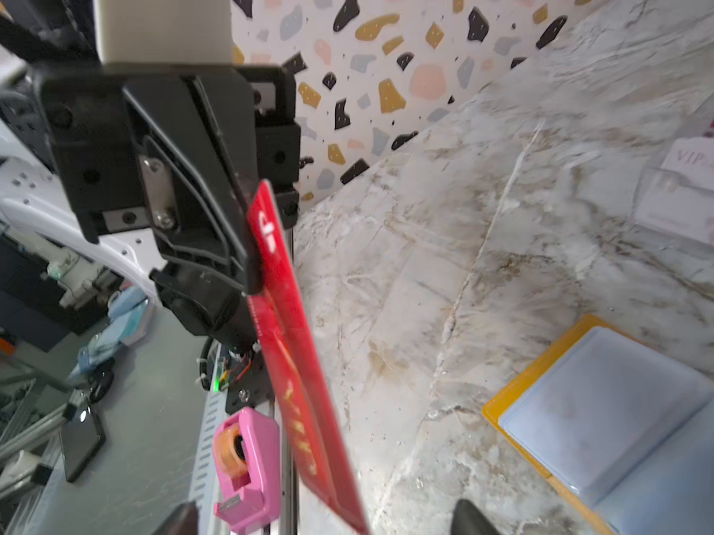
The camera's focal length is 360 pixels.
[request] Could you work out how the pink tape dispenser seen at (245, 445) must move to reach the red card seen at (295, 376), in terms of the camera's left/right, up/down and forward/back? Report lengths in inches. Positive means right and down and forward.
[reply] (+2.6, -3.9, -9.2)
[request] Is the pink tape dispenser narrow enough to fit between the fingers when they open to 1 inch?
[reply] nope
